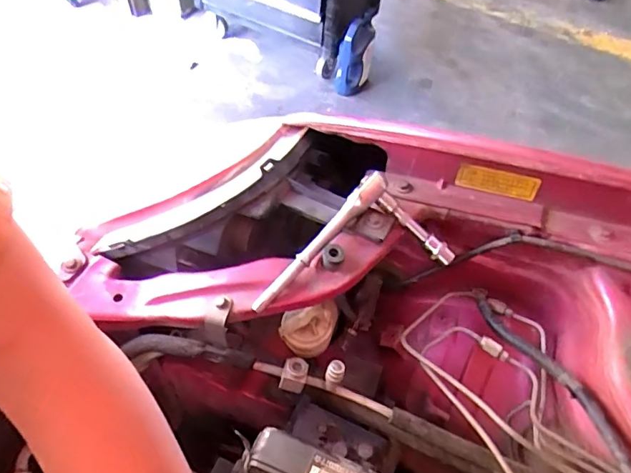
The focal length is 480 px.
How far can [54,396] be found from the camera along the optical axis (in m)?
0.265

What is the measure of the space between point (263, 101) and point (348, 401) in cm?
181.7

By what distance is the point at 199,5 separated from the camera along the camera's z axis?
204.2 centimetres

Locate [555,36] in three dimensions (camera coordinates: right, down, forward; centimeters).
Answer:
(108.9, -91.0, 220.1)

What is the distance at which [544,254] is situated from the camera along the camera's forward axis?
0.482 meters

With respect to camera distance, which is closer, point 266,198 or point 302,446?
point 302,446

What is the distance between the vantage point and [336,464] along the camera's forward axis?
0.402 meters

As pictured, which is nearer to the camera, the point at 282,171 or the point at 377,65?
the point at 282,171

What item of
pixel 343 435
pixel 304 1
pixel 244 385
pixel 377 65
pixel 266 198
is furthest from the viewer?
pixel 377 65

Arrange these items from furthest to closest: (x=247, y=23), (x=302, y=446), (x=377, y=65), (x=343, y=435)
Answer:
(x=377, y=65), (x=247, y=23), (x=343, y=435), (x=302, y=446)

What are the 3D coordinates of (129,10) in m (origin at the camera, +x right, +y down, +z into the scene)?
(-0.829, -1.006, 2.174)

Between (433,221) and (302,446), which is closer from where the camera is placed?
(302,446)

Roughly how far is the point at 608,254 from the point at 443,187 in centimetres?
16.6

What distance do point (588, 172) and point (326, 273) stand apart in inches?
10.12

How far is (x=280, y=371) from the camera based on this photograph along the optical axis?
46.4cm

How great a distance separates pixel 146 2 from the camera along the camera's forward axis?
2127mm

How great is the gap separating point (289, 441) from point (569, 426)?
0.266 metres

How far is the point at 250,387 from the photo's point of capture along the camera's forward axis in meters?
0.623

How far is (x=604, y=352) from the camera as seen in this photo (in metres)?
0.431

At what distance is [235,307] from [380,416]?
6.80 inches

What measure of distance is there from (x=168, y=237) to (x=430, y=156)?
0.271 m

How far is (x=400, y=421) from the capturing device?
1.484 ft

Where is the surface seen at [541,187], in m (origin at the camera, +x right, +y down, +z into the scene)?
(0.220, -0.048, 0.471)
